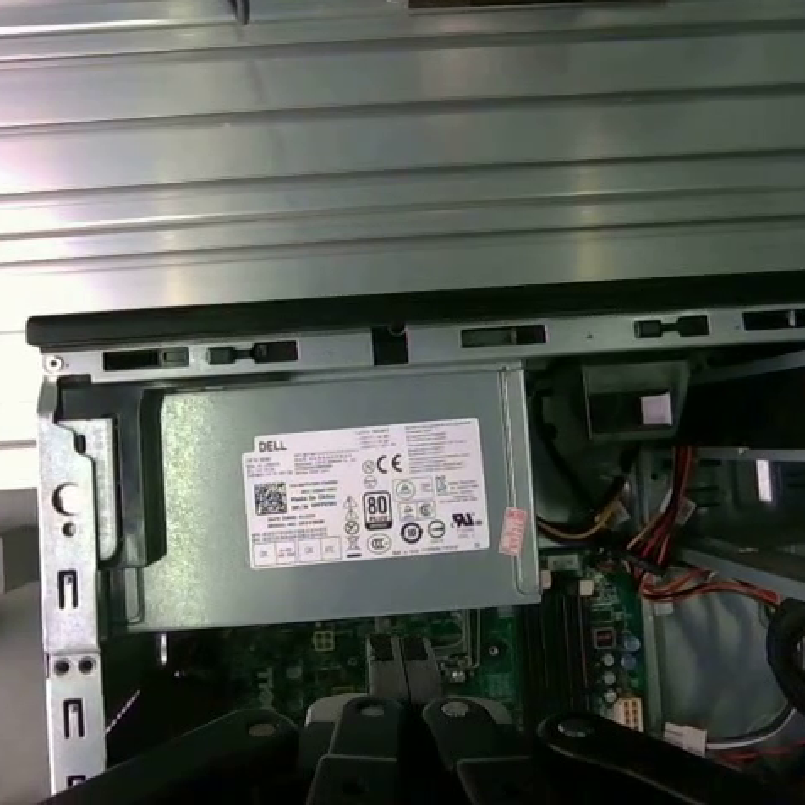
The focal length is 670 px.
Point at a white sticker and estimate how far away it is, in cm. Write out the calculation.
Location: (393, 491)
Opposite edges: (245, 503), (484, 483)
Size in pixels = √((484 − 245)² + (503 − 483)²) = 240 px
Real size ≈ 7.8 cm
Depth = focal length × real size / size in pixels = 670 × 7.8 / 240 = 21.8 cm
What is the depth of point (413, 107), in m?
0.388
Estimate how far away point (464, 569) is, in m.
0.216
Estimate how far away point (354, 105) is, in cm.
38.8
